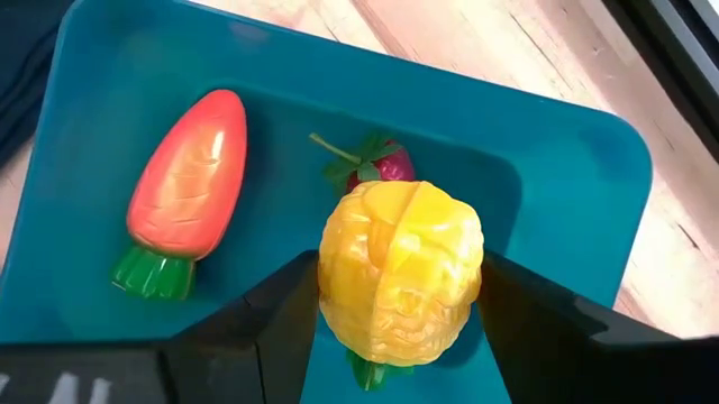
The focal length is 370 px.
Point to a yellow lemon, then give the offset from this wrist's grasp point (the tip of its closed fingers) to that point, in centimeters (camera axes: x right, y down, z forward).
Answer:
(401, 275), offset (-0.2, -0.1, -2.2)

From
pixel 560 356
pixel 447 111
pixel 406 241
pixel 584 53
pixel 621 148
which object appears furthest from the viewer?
pixel 584 53

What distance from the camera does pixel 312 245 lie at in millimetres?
177

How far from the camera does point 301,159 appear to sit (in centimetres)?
17.5

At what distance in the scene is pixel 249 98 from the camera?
174mm

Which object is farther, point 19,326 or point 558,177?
point 558,177

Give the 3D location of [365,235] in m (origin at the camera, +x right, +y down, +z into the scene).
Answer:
(0.000, 0.008, 0.091)

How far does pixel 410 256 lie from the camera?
8.7 cm

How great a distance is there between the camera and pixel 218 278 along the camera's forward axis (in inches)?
7.03

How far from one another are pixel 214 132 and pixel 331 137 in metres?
0.053

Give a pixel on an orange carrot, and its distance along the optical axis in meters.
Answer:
[185, 191], 0.143 meters

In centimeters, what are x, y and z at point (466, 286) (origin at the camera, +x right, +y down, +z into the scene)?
(2.5, 2.1, 9.0)

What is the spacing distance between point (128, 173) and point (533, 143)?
0.538 ft

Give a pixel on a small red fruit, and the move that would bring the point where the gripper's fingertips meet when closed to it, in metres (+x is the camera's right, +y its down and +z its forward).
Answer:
(376, 164), offset (-0.007, -0.033, 0.030)

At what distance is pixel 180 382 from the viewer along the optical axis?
40 mm

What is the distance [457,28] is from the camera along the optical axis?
172 millimetres

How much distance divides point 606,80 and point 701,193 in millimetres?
71

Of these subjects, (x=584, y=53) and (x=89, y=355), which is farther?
(x=584, y=53)

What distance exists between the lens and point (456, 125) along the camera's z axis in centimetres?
15.2

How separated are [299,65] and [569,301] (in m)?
0.112
